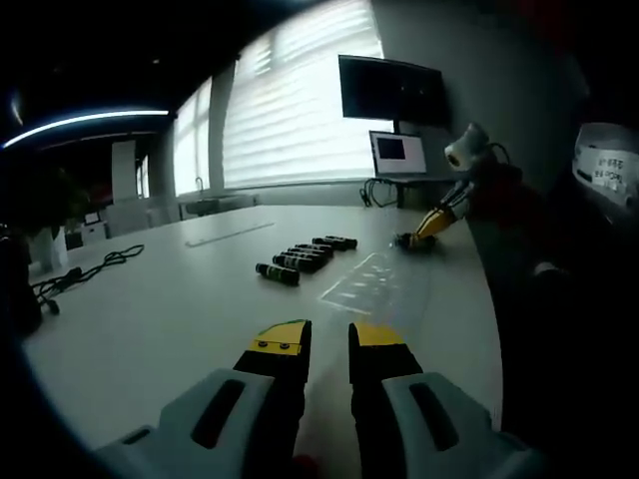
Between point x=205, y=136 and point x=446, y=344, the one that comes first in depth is point x=446, y=344.
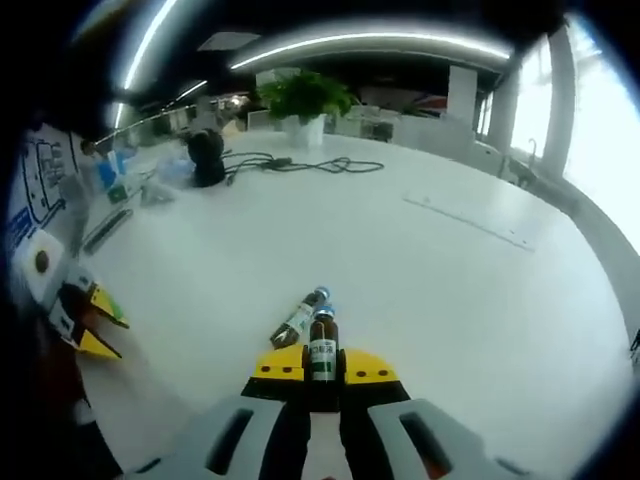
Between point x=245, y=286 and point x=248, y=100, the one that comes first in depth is point x=245, y=286.
